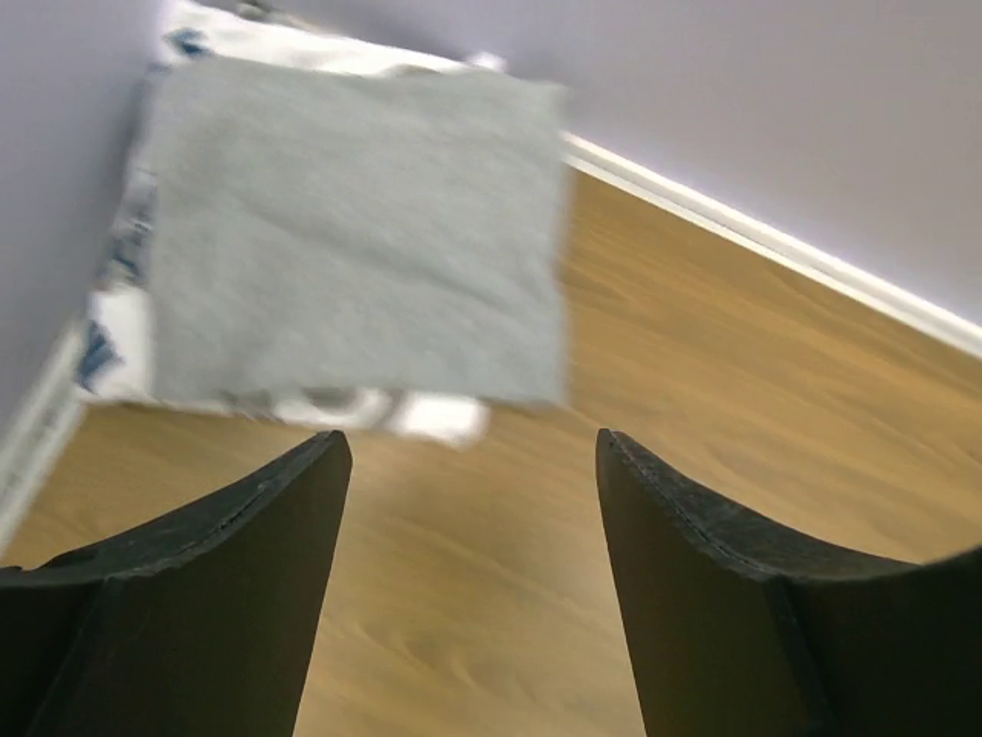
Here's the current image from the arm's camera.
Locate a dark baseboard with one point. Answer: I can't see the dark baseboard here.
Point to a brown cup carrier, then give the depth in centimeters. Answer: The camera can't see the brown cup carrier from here.
